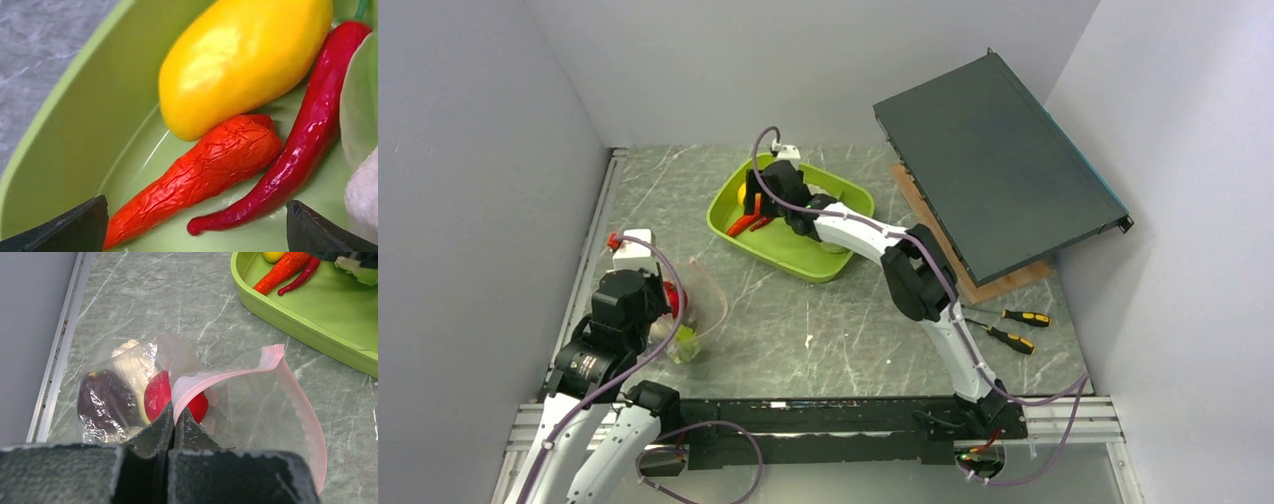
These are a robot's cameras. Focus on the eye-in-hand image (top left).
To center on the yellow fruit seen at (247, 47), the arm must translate right.
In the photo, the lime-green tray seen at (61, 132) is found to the left of the gripper.
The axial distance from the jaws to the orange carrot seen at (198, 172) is 1.8 inches.
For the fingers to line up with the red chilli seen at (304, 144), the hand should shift 2.3 inches to the right.
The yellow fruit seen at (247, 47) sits 7.3 inches from the camera.
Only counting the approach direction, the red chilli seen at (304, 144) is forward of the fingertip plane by 1.9 inches.
